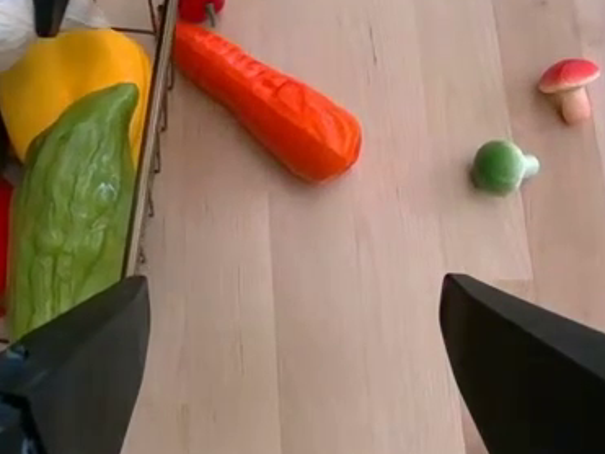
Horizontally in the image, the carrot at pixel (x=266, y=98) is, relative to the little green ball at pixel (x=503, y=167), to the left.
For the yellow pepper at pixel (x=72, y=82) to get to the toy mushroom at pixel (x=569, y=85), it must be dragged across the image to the right.
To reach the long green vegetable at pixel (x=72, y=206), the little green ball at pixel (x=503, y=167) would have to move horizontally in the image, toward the left.
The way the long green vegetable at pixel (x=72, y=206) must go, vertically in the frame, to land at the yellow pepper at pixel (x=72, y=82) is up.
